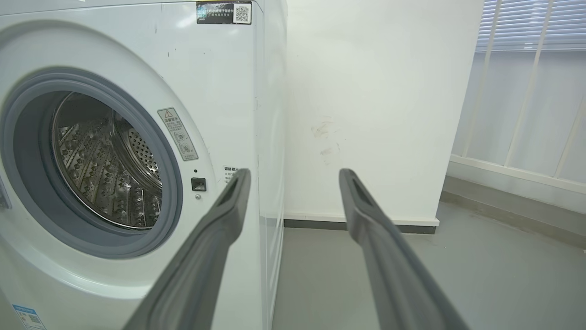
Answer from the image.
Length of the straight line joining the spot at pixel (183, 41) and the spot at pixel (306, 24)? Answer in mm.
701 mm.
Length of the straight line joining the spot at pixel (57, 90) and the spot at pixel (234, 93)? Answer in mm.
286 mm.
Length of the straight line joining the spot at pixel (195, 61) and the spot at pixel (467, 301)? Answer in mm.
980 mm.
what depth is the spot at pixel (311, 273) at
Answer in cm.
81.7 cm.
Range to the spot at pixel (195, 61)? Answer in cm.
28.7 cm.
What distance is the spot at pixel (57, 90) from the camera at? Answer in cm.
32.7 cm.
